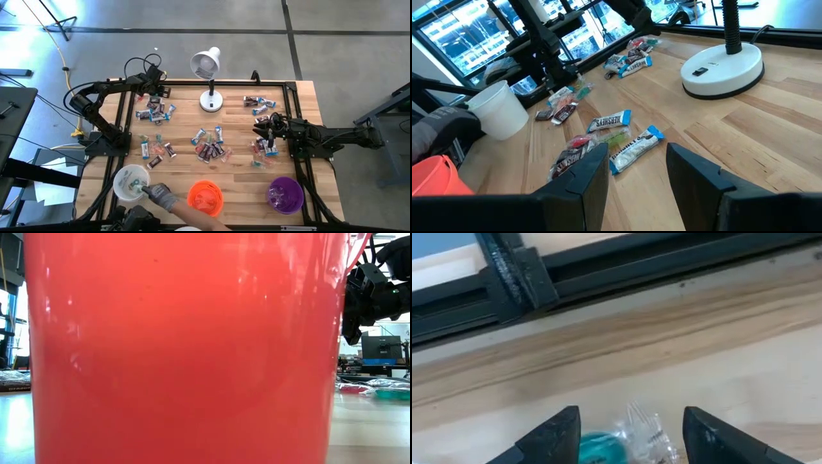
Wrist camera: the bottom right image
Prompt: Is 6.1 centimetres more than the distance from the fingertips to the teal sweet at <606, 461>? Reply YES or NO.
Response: YES

